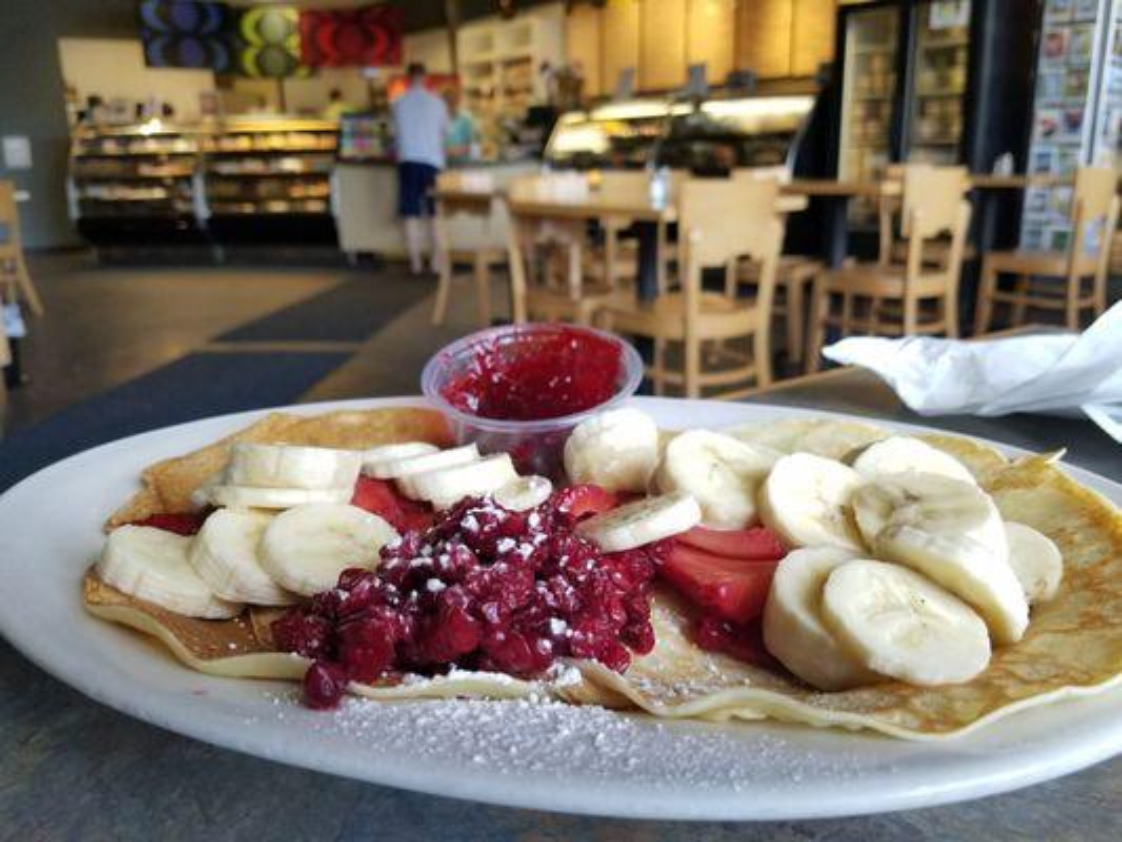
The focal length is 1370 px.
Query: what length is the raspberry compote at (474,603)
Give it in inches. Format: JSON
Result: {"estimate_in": 3.2}
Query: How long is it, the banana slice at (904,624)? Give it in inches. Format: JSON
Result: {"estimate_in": 1.5}
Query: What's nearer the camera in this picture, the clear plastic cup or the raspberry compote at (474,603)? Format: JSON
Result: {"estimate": "raspberry compote"}
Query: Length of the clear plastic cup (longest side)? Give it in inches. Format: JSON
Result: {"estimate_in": 2.5}
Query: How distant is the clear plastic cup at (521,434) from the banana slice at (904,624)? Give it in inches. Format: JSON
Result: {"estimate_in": 6.3}
